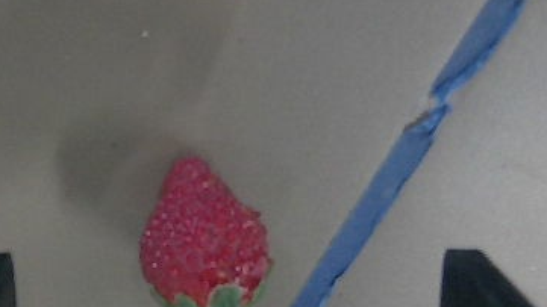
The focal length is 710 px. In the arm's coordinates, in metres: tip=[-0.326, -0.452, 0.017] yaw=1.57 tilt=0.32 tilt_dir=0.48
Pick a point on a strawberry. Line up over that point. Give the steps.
Strawberry: at (203, 259)
Going straight down, the gripper lands at: (224, 270)
Error right in the picture: about -0.005 m
Error up in the picture: about 0.002 m
Picture right, in the arm's axes = (cos(yaw), sin(yaw)) = (cos(1.57), sin(1.57)) = (0.001, 1.000)
Picture up, in the arm's axes = (-sin(yaw), cos(yaw)) = (-1.000, 0.001)
Move = error right * picture right + error up * picture up = -0.005 * (0.001, 1.000) + 0.002 * (-1.000, 0.001) = (-0.002, -0.005) m
New position = tip + move = (-0.326, -0.452) + (-0.002, -0.005) = (-0.328, -0.457) m
Length of the move = sqrt((-0.002)^2 + (-0.005)^2) = 0.005 m
Lined up before the move (within 0.02 m)? 0.005 < 0.02, so yes
